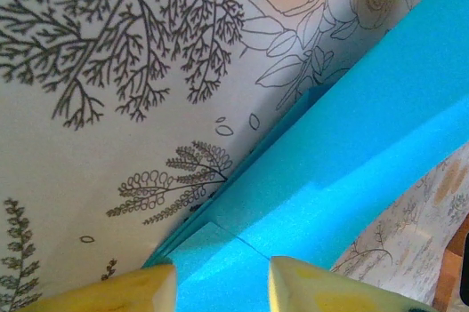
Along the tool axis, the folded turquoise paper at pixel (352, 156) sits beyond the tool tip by 2.9 centimeters.
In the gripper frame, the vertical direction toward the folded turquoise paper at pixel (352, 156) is up.
